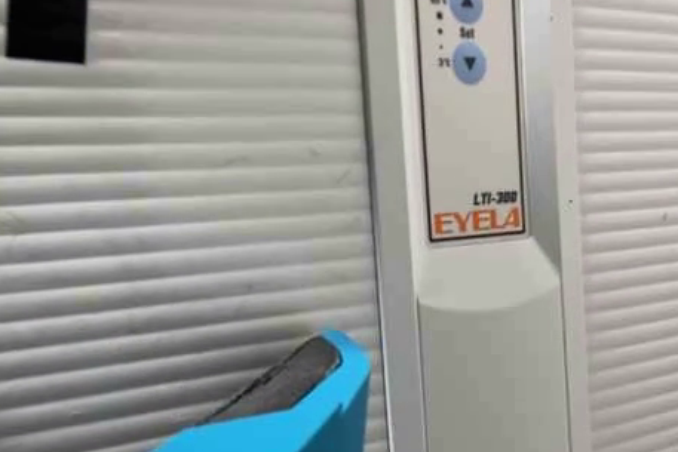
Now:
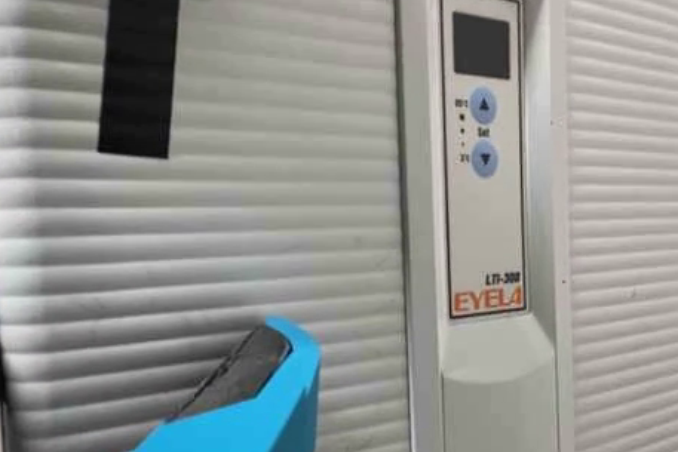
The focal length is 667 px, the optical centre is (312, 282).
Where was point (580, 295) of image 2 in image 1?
[593, 218]
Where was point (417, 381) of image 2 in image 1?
[389, 309]
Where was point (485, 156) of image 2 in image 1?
[470, 59]
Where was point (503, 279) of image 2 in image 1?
[496, 199]
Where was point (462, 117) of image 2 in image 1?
[439, 16]
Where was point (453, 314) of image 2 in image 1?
[433, 237]
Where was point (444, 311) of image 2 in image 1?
[421, 234]
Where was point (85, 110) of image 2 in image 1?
out of view
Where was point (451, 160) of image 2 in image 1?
[427, 65]
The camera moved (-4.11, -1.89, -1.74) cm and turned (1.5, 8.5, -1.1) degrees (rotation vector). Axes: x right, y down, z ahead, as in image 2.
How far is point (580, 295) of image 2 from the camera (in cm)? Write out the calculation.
Same point in image 1: (593, 218)
Lens distortion: small
With the camera's turn undone = (593, 218) rotated by (-1.5, -8.5, 1.1) degrees = (483, 243)
Parallax in x = 483 - 580 = -97 px
Pixels from centre = 483 - 312 = 171 px
Depth = (focal length * move right - pixels from centre * move ahead) / parallax = (667 * (-4.11) - 171 * (-1.74)) / (-97) = (-2741.37 - (-297.54)) / (-97) = -2443.83 / (-97) = 25.2 cm
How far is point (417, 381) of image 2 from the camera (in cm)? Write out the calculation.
Same point in image 1: (389, 309)
Lens distortion: small
With the camera's turn undone = (389, 309) rotated by (-1.5, -8.5, 1.1) degrees = (289, 327)
Parallax in x = 289 - 417 = -128 px
Pixels from centre = 289 - 312 = -23 px
Depth = (focal length * move right - pixels from centre * move ahead) / parallax = (667 * (-4.11) - (-23) * (-1.74)) / (-128) = (-2741.37 - 40.02) / (-128) = -2781.39 / (-128) = 21.7 cm
